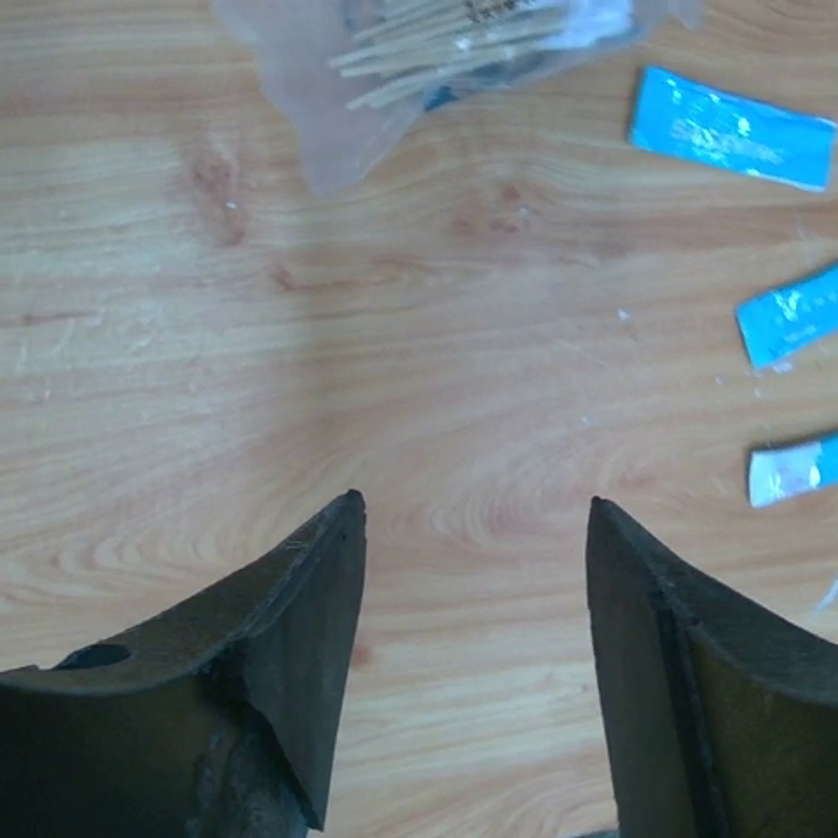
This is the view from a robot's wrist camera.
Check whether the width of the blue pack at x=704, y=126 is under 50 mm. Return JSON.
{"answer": true}
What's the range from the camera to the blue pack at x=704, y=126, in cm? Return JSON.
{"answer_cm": 24.9}
